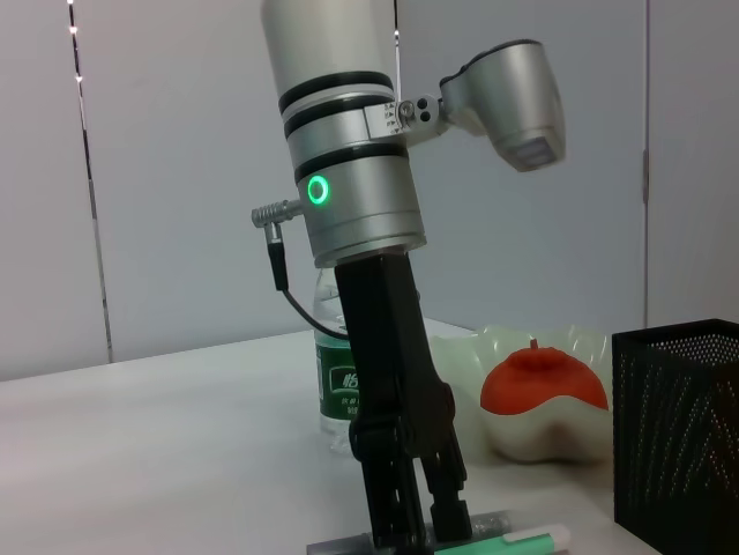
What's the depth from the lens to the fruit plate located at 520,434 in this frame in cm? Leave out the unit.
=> 45.2
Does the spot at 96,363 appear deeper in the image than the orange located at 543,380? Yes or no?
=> yes
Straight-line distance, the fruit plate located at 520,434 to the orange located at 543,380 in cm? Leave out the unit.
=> 5.2
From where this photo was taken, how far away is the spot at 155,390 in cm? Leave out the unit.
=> 71.8
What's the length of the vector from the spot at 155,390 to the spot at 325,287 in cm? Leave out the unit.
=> 30.0
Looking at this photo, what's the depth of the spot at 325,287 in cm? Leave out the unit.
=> 51.1
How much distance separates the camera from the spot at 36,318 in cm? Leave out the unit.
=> 81.3
